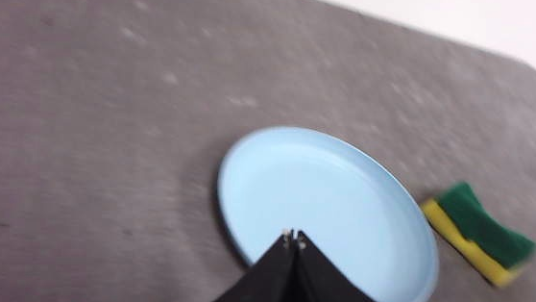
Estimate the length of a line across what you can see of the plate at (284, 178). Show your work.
True size ≈ 21.0 cm
Opposite edges: (219, 174), (436, 251)
Apparent size = √((436 - 219)² + (251 - 174)²) = 230 px
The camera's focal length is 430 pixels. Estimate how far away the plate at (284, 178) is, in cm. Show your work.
Depth = focal length · true size / apparent size = 430 · 21.0 / 230 = 39.3 cm
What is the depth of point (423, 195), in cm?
49.1
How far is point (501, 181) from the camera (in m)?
0.595
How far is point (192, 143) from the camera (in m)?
0.395
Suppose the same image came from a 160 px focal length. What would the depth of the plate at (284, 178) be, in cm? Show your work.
Depth = focal length · true size / apparent size = 160 · 21.0 / 230 = 14.6 cm
